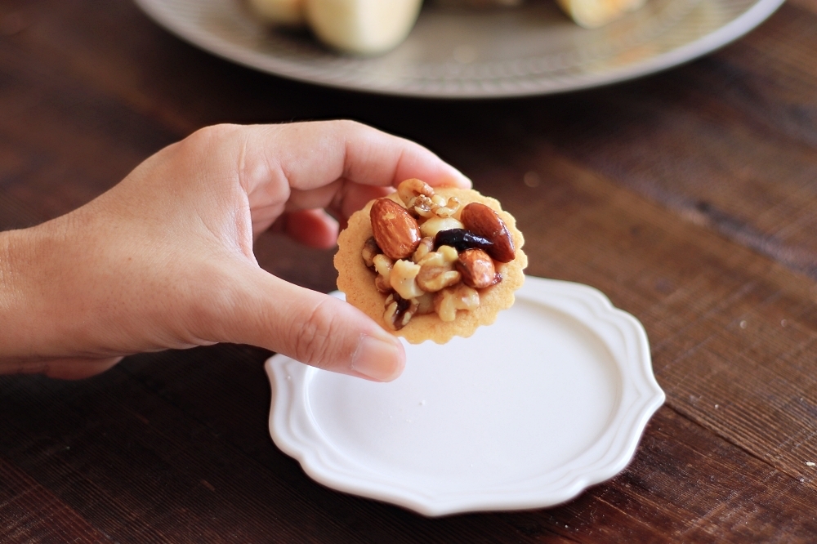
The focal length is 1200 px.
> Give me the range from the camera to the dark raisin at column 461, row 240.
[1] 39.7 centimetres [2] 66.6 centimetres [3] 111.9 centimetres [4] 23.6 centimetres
[1] 39.7 centimetres
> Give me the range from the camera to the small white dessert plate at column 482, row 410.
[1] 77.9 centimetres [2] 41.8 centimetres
[2] 41.8 centimetres
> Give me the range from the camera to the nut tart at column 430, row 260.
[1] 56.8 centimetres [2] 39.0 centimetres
[2] 39.0 centimetres
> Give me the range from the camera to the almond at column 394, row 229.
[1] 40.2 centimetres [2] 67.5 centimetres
[1] 40.2 centimetres
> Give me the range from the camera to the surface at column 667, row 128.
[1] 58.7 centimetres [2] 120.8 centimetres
[1] 58.7 centimetres
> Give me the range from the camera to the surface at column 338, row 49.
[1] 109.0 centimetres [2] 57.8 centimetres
[2] 57.8 centimetres
